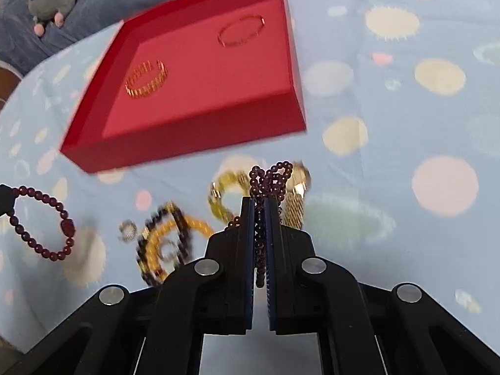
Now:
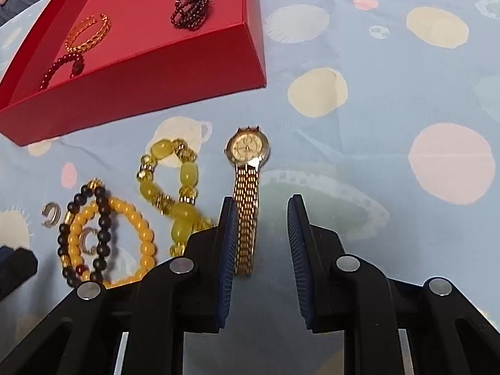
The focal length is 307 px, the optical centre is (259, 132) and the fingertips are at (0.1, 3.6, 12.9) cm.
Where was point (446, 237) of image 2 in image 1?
[438, 240]
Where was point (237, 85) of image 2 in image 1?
[284, 131]
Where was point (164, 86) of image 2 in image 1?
[225, 131]
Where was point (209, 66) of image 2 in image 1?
[264, 117]
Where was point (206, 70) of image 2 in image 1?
[261, 120]
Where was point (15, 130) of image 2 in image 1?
[86, 161]
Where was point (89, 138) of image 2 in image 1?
[160, 170]
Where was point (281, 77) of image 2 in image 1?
[317, 124]
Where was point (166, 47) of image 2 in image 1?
[229, 104]
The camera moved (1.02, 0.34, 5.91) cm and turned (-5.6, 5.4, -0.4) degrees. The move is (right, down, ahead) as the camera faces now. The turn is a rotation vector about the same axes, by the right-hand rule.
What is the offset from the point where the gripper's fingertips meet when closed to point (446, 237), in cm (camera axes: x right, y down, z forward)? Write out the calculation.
Match in image 1: (438, 240)
Lens distortion: too large to triangulate
Depth ≈ 11.4 cm
Right of the camera ≈ 8.4 cm
Down from the camera ≈ 4.7 cm
From the fingertips = (right, down, depth) - fingertips = (8.4, 4.7, 11.4) - (0.1, 3.6, 12.9) = (8.3, 1.1, -1.5) cm
Is that point where the fingertips would close? no
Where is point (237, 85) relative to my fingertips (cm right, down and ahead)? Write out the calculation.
Match in image 1: (284, 131)
Lens distortion: small
With the camera's turn undone = (284, 131) rotated by (5.6, -5.4, 0.4) degrees = (255, 101)
Disparity in x = 255 - 237 = 18 px
Pixels from centre = 255 - 259 = -4 px
Depth = (focal length · move right - pixels from centre · move ahead) / disparity = (307 · 1.02 - (-4) · 5.91) / 18 = (313.14 - (-23.64)) / 18 = 336.78 / 18 = 18.7 cm
Right of the camera = (x - centre x) · depth / focal length = (237 - 259) · 18.7 / 307 = -1.3 cm
Down from the camera = (y - centre y) · depth / focal length = (85 - 132) · 18.7 / 307 = -2.9 cm
From the fingertips = (right, down, depth) - fingertips = (-1.3, -2.9, 18.7) - (0.1, 3.6, 12.9) = (-1.4, -6.5, 5.8) cm
Is that point where the fingertips would close? no
